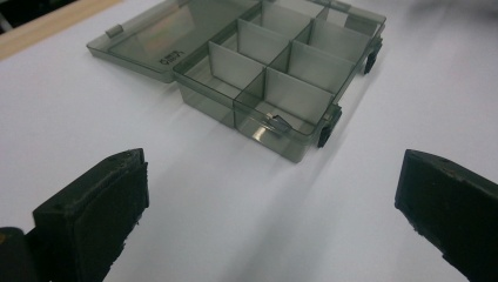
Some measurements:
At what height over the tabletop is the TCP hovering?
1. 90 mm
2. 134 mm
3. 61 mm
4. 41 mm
1.
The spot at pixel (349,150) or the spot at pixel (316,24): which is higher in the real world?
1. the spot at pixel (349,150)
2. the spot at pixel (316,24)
2.
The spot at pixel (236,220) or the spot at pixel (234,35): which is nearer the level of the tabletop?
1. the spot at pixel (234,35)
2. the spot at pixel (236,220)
2.
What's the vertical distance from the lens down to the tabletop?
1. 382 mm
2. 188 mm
2.
